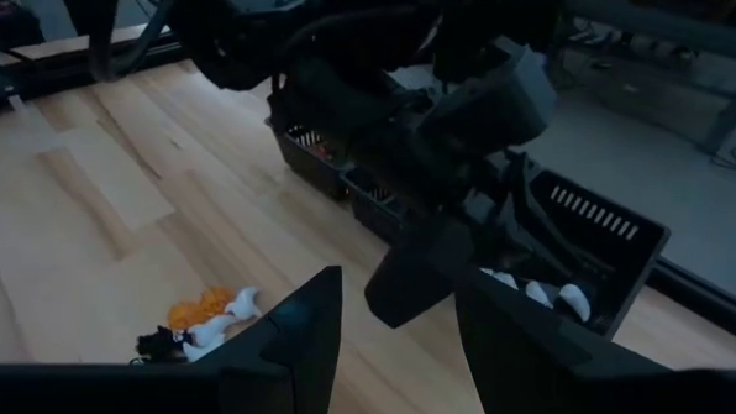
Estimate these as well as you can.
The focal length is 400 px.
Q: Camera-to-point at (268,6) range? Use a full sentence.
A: From where the picture was taken, the point at (268,6) is about 22.8 cm away.
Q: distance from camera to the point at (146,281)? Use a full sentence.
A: Along the camera's viewing axis, the point at (146,281) is 31.2 cm out.
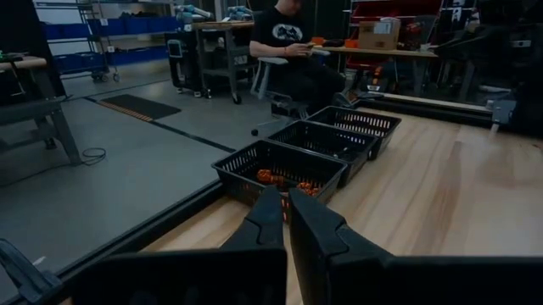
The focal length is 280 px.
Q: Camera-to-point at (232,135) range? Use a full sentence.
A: From where the picture was taken, the point at (232,135) is about 252.0 cm away.
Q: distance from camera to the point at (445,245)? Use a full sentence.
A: Along the camera's viewing axis, the point at (445,245) is 29.9 cm out.
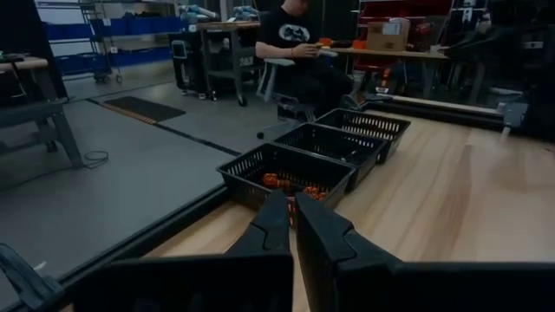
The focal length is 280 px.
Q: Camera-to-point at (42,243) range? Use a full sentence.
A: From where the picture was taken, the point at (42,243) is about 136.7 cm away.
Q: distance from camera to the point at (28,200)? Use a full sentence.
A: Along the camera's viewing axis, the point at (28,200) is 168.8 cm out.
